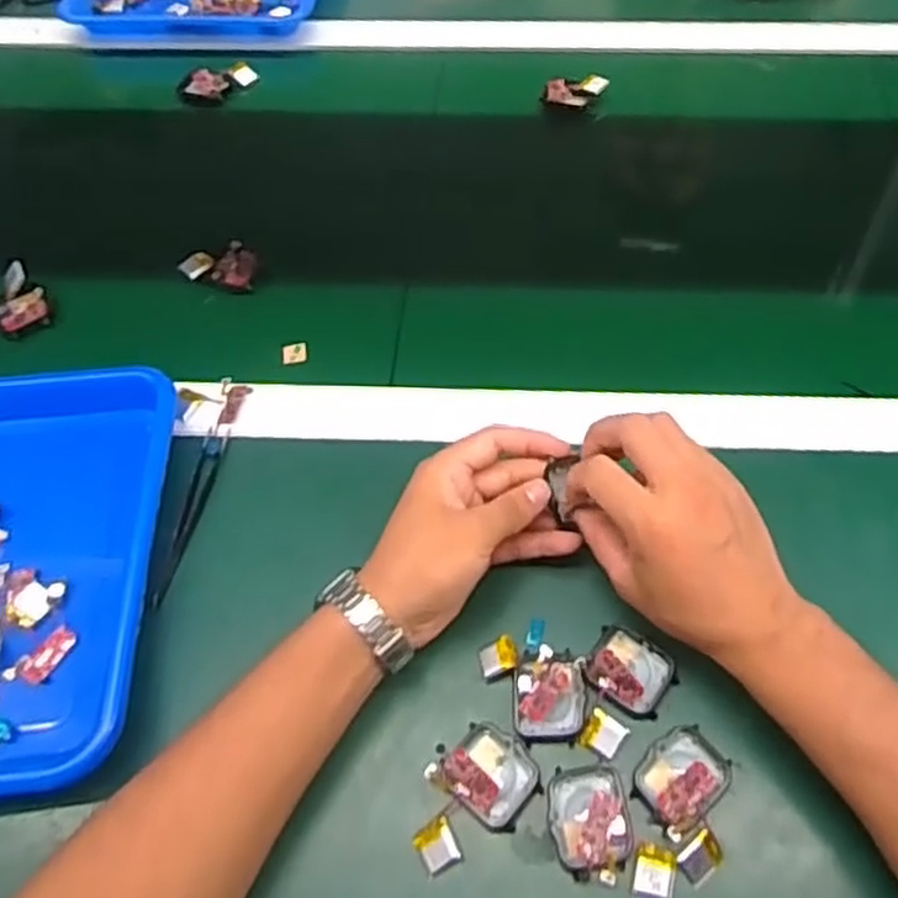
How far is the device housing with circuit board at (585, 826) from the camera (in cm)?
41.2
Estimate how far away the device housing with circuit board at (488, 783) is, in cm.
42.5
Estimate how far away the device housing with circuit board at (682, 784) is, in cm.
42.4
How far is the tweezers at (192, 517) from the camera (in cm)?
51.6
